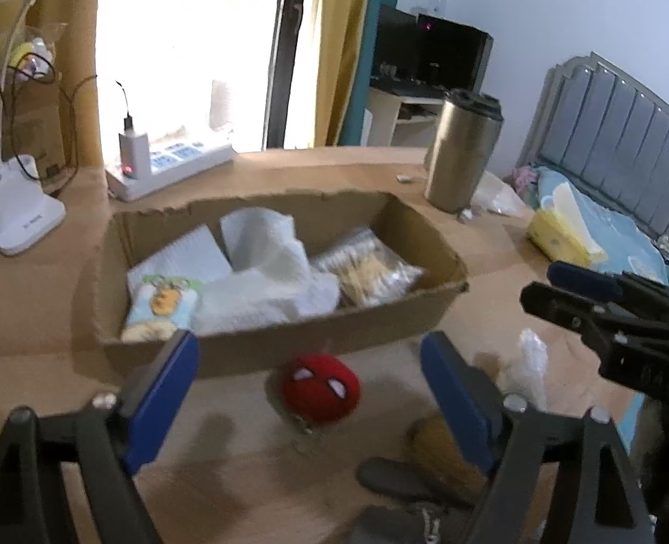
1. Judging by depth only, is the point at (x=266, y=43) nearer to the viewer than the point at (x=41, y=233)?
No
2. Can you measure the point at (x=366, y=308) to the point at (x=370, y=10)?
~1114 mm
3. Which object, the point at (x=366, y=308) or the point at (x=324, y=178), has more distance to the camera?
The point at (x=324, y=178)
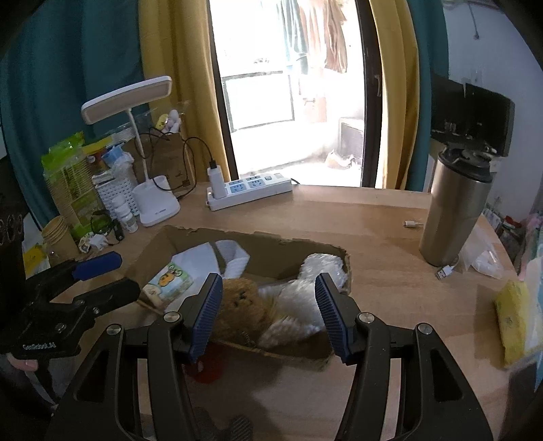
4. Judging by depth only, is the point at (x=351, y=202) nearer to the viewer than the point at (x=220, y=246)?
No
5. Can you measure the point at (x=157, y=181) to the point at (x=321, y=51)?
~1493 mm
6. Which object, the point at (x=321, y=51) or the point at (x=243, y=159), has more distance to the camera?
The point at (x=243, y=159)
